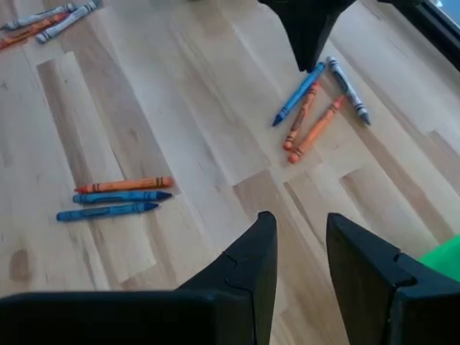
Splitting the image down the middle and listing items per half, on which half's list, right or left, does the grey crayon at (337, 71) appear? right
For someone standing behind the camera and looking the same way, is the orange crayon at (322, 124) to their left or right? right
To line up the gripper with the grey crayon at (337, 71), which way, right or left, should the grey crayon at (337, 71) be moved in the camera's view? left
When the orange crayon at (322, 124) is dragged toward the photo's centre, which side of it trails, right or left? right
Hit the blue crayon at (313, 77) sideways toward the nearest side edge of the frame. Which way is that, left or right? right
